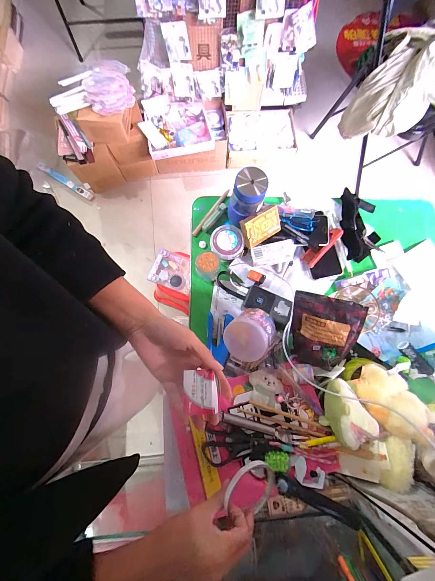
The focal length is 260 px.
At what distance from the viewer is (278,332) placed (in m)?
0.557

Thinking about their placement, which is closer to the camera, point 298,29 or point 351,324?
point 351,324

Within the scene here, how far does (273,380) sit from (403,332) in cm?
33.2

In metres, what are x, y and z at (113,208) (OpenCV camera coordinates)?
(-0.568, -0.450, 1.414)

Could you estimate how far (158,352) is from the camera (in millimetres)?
342

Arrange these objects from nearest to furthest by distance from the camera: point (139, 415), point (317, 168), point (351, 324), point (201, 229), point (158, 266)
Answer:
point (351, 324), point (201, 229), point (158, 266), point (139, 415), point (317, 168)

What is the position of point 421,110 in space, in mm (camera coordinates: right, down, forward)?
(864, -761, 1092)

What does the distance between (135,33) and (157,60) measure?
2.871ft

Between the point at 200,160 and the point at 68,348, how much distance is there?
1280 mm

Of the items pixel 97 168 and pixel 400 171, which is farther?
pixel 400 171

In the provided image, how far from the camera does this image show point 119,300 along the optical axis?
1.064 ft

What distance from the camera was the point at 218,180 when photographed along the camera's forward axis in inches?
55.80

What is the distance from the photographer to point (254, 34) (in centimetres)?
105.2

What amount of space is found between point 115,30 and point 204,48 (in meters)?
1.018

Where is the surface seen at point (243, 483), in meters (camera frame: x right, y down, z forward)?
(0.046, 0.339, 0.454)

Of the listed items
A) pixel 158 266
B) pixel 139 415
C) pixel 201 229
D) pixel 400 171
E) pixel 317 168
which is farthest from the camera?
pixel 400 171

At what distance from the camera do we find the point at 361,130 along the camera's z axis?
118.8cm

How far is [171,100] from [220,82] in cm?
24.1

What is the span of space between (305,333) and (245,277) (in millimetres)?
179

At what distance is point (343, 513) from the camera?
42.9 centimetres

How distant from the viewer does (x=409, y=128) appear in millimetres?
1133

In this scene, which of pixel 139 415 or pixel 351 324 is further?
pixel 139 415

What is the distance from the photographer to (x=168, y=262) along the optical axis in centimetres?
105.7
